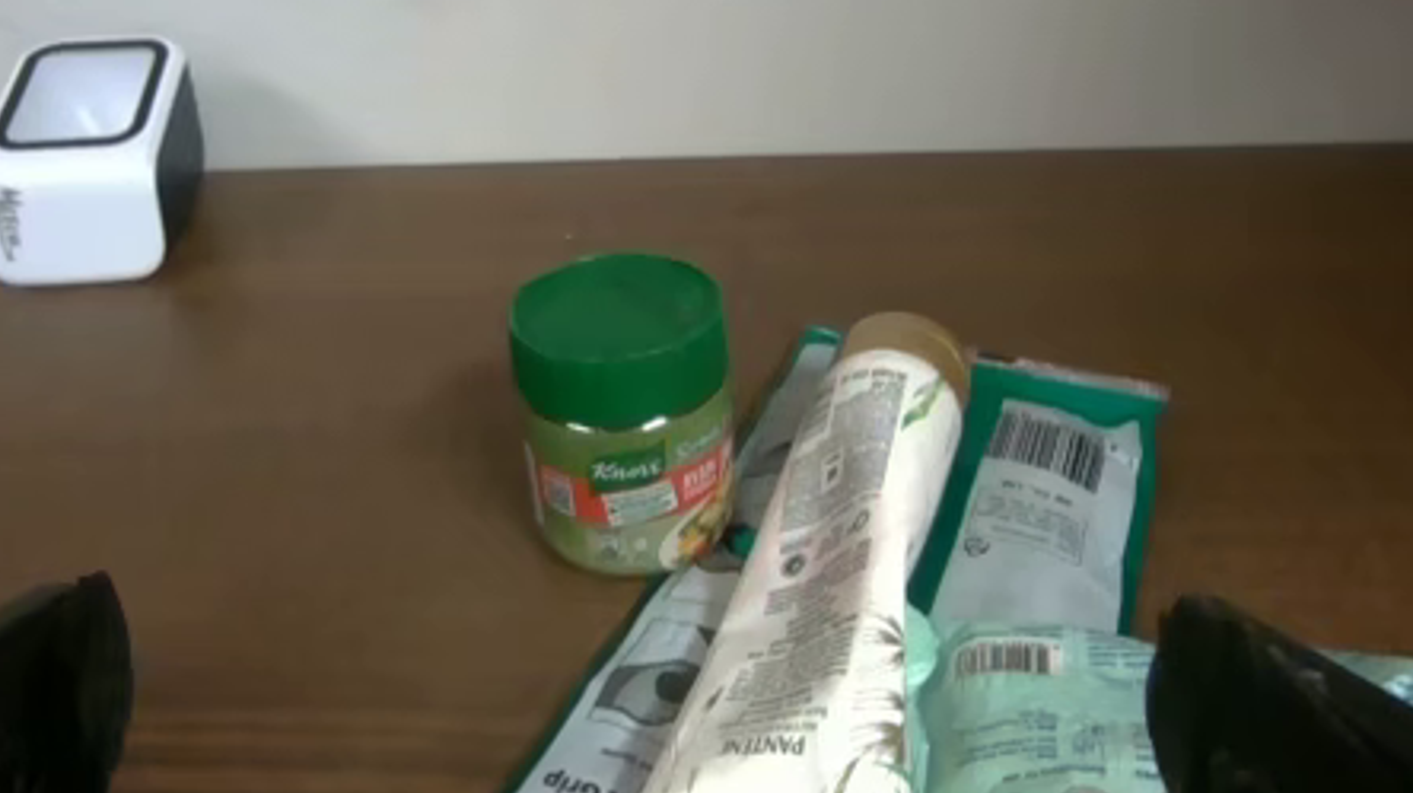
Prompt: What's the minimum gripper opening that fits around the jar in cm? A rough figure will do. Digits only.
Response: 6

Prompt: Measure longest side of the jar. Answer in cm. A rough figure will do. Digits only.
Response: 10

